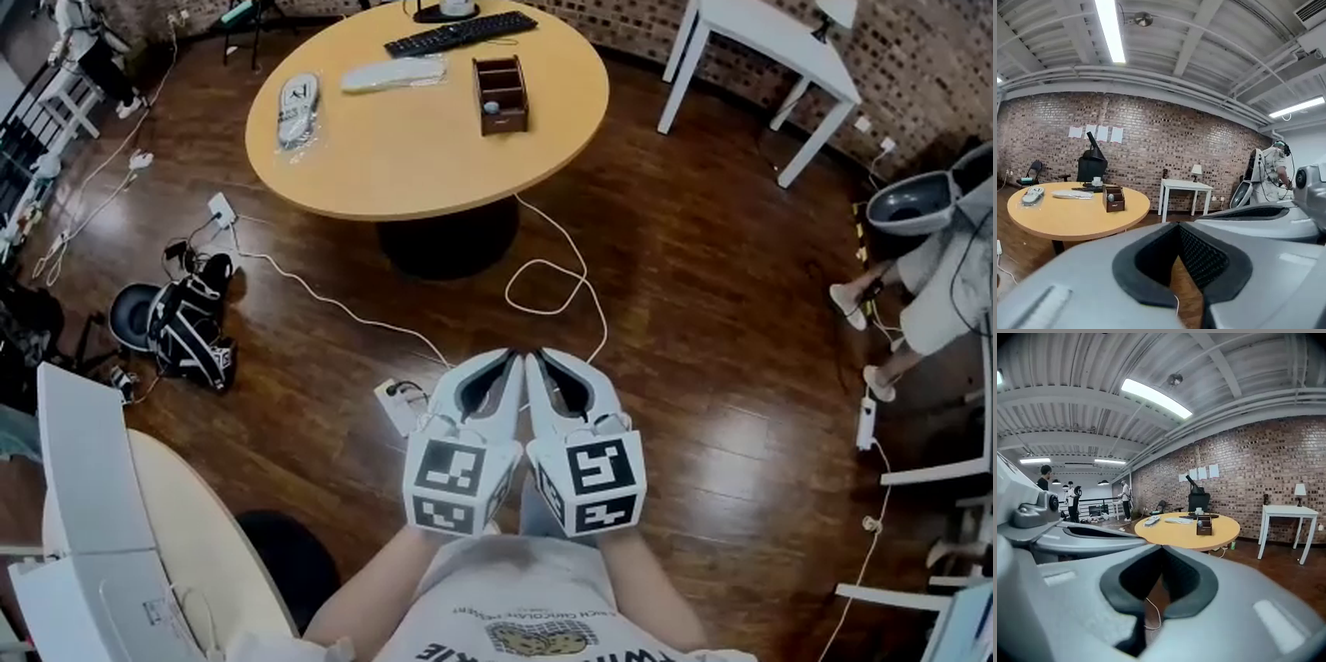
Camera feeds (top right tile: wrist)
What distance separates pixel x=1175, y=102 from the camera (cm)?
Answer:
That's 235 centimetres.
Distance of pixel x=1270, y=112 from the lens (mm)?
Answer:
That's 2407 millimetres.
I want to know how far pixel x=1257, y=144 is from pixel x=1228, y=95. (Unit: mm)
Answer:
The distance is about 1800 millimetres.
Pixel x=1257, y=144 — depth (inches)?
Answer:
Somewhere near 107 inches.
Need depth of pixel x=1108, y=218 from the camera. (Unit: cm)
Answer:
It's 52 centimetres away.
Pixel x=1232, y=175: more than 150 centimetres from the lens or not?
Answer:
yes
